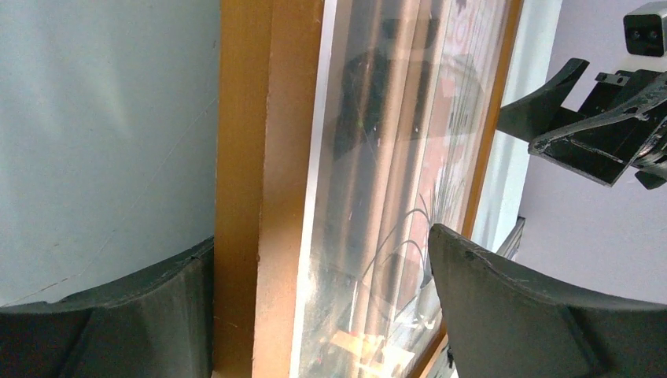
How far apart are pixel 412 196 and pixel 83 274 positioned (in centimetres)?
21.0

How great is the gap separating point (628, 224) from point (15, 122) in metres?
0.885

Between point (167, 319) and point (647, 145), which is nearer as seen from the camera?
point (167, 319)

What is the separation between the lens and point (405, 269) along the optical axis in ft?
0.926

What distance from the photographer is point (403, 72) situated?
20.9cm

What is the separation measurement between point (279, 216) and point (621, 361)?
0.083 meters

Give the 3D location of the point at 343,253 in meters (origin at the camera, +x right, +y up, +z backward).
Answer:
(0.004, -0.038, -0.203)

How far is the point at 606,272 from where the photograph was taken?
28.34 inches

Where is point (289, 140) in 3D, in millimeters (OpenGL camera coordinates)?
(-14, 14, -100)

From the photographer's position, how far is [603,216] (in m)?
0.688

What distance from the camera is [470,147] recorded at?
1.106 ft

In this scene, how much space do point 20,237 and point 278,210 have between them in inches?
2.82

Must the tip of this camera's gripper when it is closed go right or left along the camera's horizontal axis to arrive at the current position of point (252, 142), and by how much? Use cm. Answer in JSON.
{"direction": "left", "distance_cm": 2.2}

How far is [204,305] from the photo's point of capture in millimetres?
109

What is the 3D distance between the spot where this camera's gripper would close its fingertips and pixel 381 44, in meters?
0.107

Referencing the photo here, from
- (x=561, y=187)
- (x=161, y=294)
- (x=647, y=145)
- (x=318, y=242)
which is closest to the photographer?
(x=161, y=294)

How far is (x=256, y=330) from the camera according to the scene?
105 millimetres

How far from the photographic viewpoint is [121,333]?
67 millimetres

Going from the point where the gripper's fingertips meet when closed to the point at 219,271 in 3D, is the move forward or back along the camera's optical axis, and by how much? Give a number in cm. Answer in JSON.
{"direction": "back", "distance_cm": 4.2}

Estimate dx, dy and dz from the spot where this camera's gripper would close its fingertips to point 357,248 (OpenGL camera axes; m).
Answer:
(0.015, -0.018, -0.065)

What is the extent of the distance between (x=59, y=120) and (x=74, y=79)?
0.012 metres

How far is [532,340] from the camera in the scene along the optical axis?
70 millimetres

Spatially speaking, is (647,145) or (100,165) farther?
(647,145)

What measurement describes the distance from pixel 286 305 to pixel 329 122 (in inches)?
3.50

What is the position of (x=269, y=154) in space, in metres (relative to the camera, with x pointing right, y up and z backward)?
(-0.019, 0.010, -0.095)

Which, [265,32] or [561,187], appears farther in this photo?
[561,187]

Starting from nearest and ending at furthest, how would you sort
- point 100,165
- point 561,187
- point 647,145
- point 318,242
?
point 100,165, point 318,242, point 647,145, point 561,187
